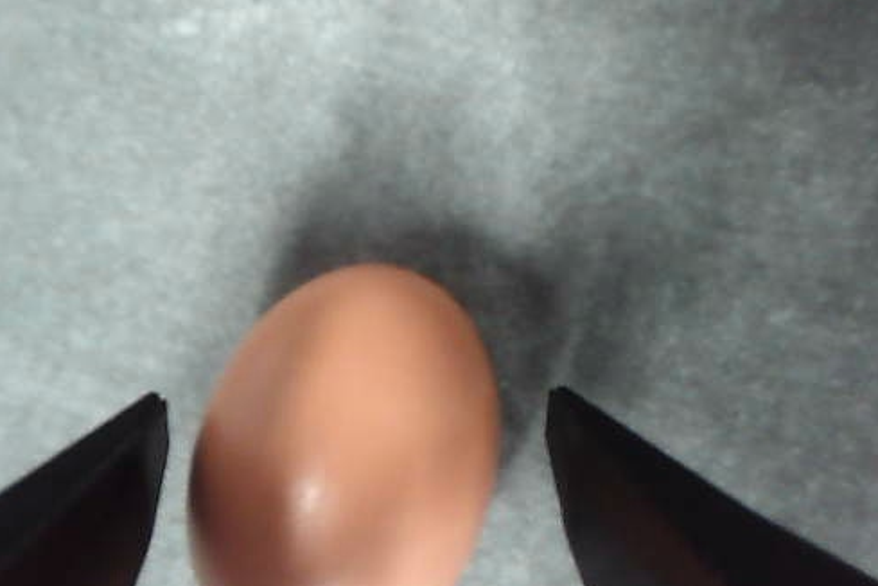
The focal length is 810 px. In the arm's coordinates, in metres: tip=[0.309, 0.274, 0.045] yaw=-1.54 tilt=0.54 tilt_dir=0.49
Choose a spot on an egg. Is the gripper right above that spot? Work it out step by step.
Egg: pixel (345, 459)
Spot straight below the gripper: (360, 417)
Gap right in the picture ≈ 0.003 m
Gap up in the picture ≈ -0.002 m
Picture right, in the arm's axes = (cos(yaw), sin(yaw)) = (cos(-1.54), sin(-1.54)) = (0.031, -1.000)
Picture up, in the arm's axes = (-sin(yaw), cos(yaw)) = (1.000, 0.031)
Move = gap right * picture right + gap up * picture up = 0.003 * (0.031, -1.000) + (-0.002) * (1.000, 0.031) = (-0.002, -0.003) m
New position = tip + move = (0.309, 0.274) + (-0.002, -0.003) = (0.307, 0.271) m
Distance to move = sqrt((-0.002)^2 + (-0.003)^2) = 0.004 m
Lined up (within 0.02 m)? 0.004 < 0.02, so yes
